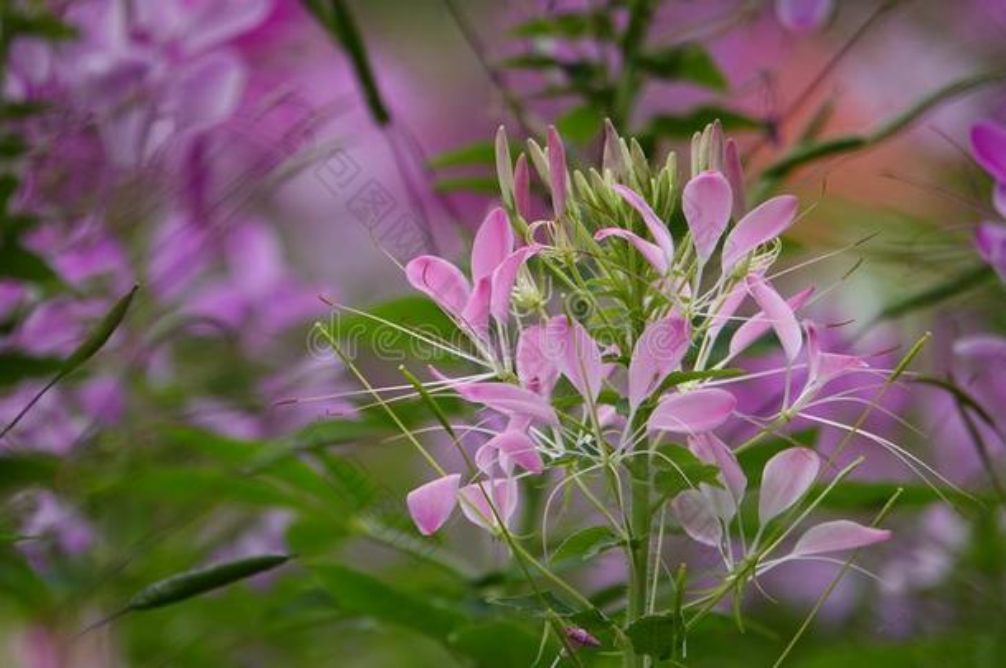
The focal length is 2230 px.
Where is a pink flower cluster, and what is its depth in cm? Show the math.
Position in the image: (634, 371)
Edge pixels: (406, 276), (845, 428)
Apparent size = √((845 - 406)² + (428 - 276)²) = 465 px
Real size ≈ 12.1 cm
Distance from the camera = focal length × real size / apparent size = 2230 × 12.1 / 465 = 58.0 cm
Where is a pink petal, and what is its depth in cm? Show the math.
Position in the image: (838, 538)
Edge pixels: (794, 546), (889, 531)
Apparent size = √((889 - 794)² + (546 - 531)²) = 96 px
Real size ≈ 2.5 cm
Distance from the camera = focal length × real size / apparent size = 2230 × 2.5 / 96 = 58.1 cm
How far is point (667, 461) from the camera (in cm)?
56.8
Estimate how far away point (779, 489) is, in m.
0.585
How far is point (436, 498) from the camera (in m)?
0.563
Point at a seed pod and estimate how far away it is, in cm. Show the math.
Position in the image: (203, 581)
Edge pixels: (127, 606), (289, 555)
Apparent size = √((289 - 127)² + (606 - 555)²) = 170 px
Real size ≈ 4.7 cm
Distance from the camera = focal length × real size / apparent size = 2230 × 4.7 / 170 = 61.7 cm
